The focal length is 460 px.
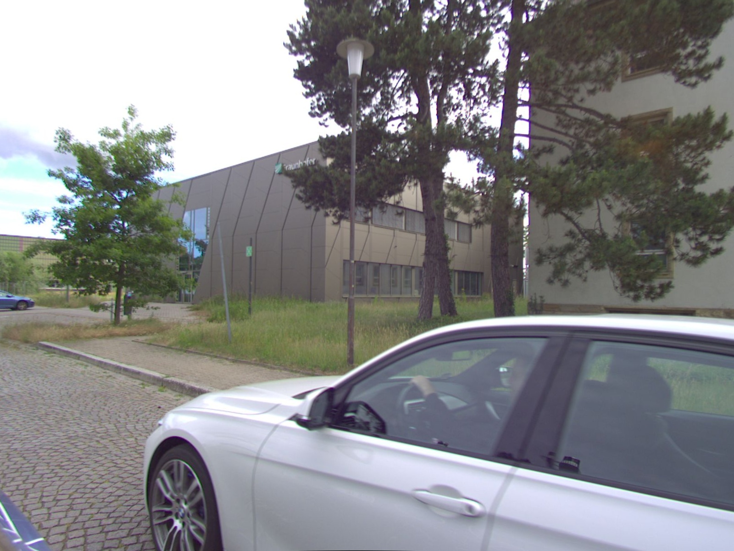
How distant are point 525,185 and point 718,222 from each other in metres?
5.06

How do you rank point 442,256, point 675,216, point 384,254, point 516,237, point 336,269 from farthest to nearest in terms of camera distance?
point 384,254, point 336,269, point 442,256, point 675,216, point 516,237

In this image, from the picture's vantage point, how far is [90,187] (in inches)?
633

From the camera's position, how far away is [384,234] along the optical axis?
30699 millimetres

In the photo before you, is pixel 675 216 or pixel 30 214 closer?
pixel 675 216

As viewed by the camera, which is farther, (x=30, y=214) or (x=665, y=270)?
(x=30, y=214)

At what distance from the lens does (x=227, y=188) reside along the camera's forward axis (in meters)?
33.3

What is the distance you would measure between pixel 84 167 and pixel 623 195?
1661 cm

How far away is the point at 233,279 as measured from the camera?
32.2m

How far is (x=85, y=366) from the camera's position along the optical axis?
30.5 ft

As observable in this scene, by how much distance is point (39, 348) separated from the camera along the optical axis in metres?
11.9

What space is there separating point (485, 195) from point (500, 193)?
0.63 meters

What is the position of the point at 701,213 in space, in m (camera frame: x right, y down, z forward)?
(7.80, -1.40, 10.79)

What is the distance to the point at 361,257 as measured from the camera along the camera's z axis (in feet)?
94.8

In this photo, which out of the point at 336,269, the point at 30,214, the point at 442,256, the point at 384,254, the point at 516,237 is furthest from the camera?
the point at 384,254

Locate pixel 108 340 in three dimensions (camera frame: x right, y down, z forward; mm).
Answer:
(-7254, 1768, 12705)

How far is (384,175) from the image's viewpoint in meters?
11.2

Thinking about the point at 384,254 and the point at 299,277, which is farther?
the point at 384,254

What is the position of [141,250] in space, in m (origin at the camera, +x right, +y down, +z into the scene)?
(-8.51, -0.91, 17.10)

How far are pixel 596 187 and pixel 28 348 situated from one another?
14248mm

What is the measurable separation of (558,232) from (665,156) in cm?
743

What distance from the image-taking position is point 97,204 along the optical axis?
46.6 ft

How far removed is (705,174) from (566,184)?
667 cm
